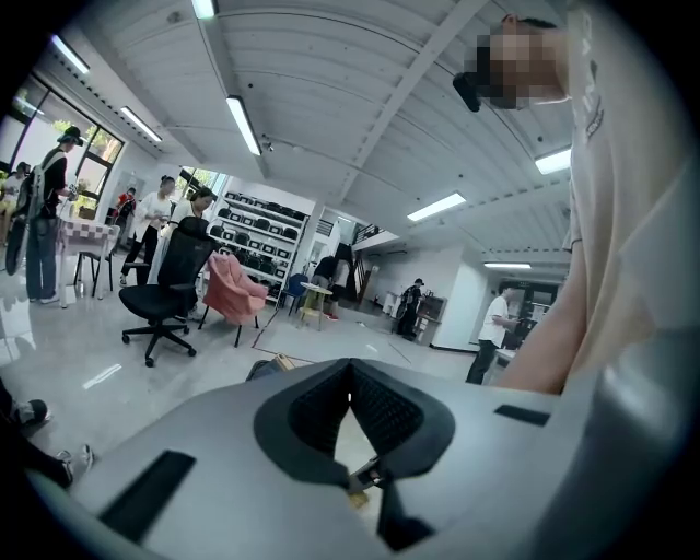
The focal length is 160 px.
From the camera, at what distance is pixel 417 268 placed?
492.5cm

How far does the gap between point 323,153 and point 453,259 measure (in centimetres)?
387.8

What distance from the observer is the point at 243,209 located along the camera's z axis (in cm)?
310.9

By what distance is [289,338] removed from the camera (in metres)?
2.14

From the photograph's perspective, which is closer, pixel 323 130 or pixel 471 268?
pixel 323 130

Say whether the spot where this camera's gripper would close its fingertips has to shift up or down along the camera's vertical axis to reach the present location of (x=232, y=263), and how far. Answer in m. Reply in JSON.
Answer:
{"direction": "up", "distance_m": 0.263}

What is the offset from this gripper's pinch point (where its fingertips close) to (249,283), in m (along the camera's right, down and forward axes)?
(-1.290, 0.009, 1.865)

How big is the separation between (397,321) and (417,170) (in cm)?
360.3

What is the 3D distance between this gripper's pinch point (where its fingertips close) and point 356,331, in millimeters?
3486

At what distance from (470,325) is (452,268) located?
1.82 metres

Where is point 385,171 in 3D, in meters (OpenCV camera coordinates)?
(0.597, -1.734, 2.350)

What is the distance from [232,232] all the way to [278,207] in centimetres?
110.2

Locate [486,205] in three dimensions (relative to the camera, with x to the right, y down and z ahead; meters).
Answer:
(2.211, -1.190, 2.074)

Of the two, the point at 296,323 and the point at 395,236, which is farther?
the point at 395,236

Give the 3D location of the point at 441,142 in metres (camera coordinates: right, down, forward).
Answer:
(1.084, -1.594, 1.454)

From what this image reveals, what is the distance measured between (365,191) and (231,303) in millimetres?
3058

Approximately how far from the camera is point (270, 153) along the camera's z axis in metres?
2.52

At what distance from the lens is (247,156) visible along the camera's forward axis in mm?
2677

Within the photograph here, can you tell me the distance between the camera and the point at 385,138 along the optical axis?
1695 millimetres

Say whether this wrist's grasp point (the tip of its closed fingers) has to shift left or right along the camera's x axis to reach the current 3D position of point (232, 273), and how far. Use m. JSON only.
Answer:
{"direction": "left", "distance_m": 1.496}

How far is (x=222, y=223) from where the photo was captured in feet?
9.87

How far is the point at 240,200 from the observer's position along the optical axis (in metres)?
2.98

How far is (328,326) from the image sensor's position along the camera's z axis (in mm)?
3212

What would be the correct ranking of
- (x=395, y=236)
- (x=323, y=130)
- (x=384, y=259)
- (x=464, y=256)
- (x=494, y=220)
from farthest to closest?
(x=384, y=259), (x=395, y=236), (x=464, y=256), (x=494, y=220), (x=323, y=130)

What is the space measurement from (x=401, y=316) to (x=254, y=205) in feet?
14.58

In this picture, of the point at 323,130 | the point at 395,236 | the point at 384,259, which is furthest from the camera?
the point at 384,259
